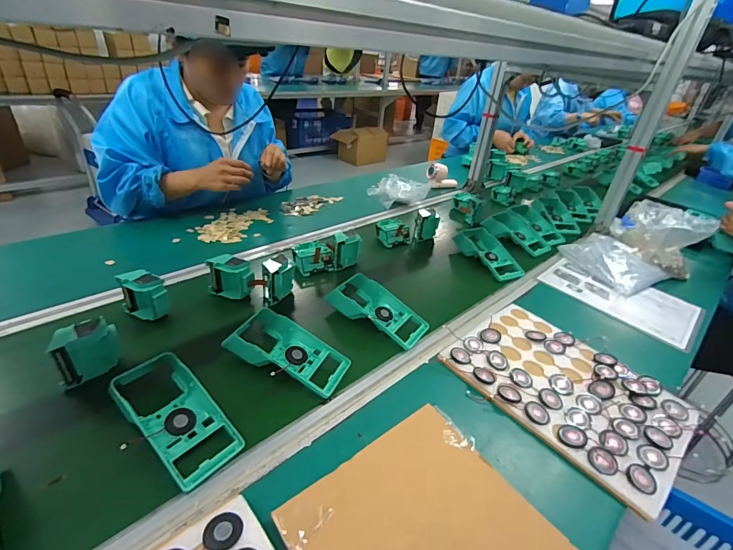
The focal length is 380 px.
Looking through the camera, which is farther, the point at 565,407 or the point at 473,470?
the point at 565,407

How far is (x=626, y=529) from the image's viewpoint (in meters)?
0.797

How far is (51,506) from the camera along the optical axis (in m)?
0.408

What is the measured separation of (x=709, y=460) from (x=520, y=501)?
1.656m

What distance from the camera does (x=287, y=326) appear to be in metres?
0.634

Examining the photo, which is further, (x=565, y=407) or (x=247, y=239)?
(x=247, y=239)

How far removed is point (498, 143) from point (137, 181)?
177.9 centimetres

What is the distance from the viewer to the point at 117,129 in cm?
93.9

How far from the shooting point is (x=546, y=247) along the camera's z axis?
41.68 inches

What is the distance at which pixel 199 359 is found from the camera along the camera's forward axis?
572 millimetres

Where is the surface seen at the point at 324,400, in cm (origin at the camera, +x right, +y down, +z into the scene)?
(-6.1, 18.3, 55.1)

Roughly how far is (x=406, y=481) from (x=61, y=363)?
0.481m

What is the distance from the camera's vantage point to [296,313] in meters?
0.752

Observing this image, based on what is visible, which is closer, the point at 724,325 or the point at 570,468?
the point at 570,468

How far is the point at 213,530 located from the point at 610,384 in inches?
23.16

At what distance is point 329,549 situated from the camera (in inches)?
15.05

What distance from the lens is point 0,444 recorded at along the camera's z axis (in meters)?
0.478

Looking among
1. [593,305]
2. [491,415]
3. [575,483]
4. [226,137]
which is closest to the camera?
[575,483]

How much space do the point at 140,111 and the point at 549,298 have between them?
108.5cm

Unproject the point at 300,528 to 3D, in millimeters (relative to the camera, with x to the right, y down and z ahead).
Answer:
(-67, 259, 387)

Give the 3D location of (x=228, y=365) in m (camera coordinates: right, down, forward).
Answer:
(-0.212, 0.139, 0.581)

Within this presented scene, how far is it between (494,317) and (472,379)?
18.9 centimetres

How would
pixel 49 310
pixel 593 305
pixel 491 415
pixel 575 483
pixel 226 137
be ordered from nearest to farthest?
1. pixel 575 483
2. pixel 491 415
3. pixel 49 310
4. pixel 593 305
5. pixel 226 137
